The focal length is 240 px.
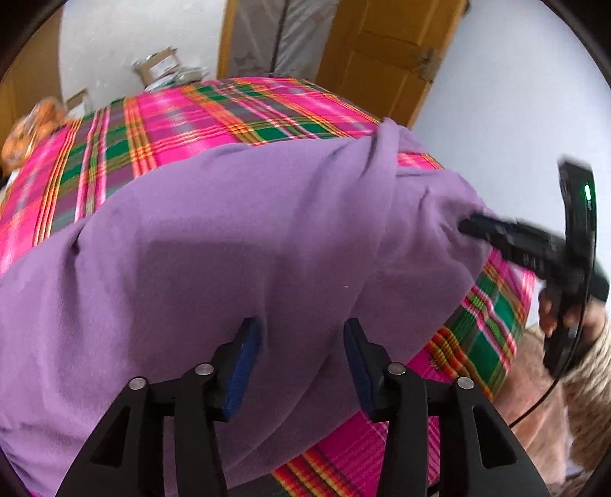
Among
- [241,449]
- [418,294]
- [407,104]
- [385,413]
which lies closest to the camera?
[385,413]

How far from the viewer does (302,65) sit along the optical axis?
133.0cm

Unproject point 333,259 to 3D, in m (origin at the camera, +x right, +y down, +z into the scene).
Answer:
(0.019, -0.002, 0.155)

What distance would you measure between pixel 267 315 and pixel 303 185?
0.101 meters

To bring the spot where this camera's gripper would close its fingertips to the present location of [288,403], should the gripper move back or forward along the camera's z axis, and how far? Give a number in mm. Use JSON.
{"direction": "back", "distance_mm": 26}

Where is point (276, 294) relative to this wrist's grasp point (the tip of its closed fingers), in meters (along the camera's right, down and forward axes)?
(-0.016, -0.016, 0.004)

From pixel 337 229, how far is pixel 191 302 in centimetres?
10.9

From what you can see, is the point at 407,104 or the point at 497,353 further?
the point at 407,104

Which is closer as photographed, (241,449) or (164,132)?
(241,449)

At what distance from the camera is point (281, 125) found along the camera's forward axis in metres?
0.290

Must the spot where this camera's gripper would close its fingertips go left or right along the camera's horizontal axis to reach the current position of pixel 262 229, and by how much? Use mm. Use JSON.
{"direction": "left", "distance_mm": 26}

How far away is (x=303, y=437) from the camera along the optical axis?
0.097 metres

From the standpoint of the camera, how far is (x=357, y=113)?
1.323 feet

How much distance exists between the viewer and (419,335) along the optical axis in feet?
0.465

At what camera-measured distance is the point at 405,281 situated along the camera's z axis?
0.163m

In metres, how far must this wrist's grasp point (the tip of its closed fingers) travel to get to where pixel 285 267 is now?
0.035

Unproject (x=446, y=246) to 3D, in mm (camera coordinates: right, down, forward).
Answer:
(139, -16, 200)

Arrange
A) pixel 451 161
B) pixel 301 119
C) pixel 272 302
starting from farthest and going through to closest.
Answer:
pixel 451 161 > pixel 301 119 > pixel 272 302

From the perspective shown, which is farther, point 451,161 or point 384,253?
point 451,161

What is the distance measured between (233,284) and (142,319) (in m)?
0.059

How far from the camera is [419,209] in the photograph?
8.81 inches

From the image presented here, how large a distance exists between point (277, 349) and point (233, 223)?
0.079m

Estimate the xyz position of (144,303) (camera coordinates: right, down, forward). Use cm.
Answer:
(-9.2, 2.4, 11.1)

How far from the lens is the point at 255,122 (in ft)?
0.922

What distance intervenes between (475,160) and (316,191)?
1.208 metres

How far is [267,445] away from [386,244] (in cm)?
16.3

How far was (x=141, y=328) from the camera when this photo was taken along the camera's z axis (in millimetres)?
105
